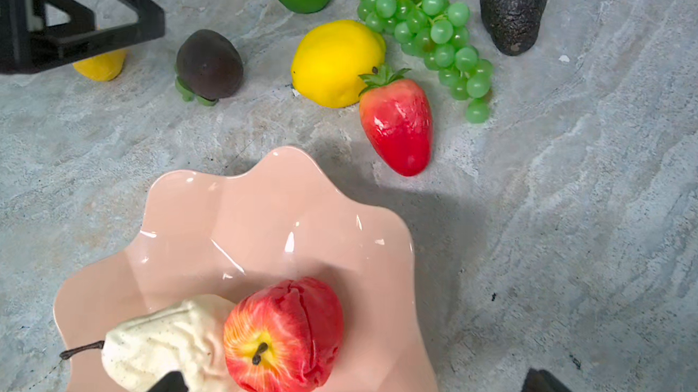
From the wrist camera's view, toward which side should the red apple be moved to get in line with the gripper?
Right
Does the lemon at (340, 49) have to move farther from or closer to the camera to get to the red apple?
Closer
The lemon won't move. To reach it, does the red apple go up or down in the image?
Up
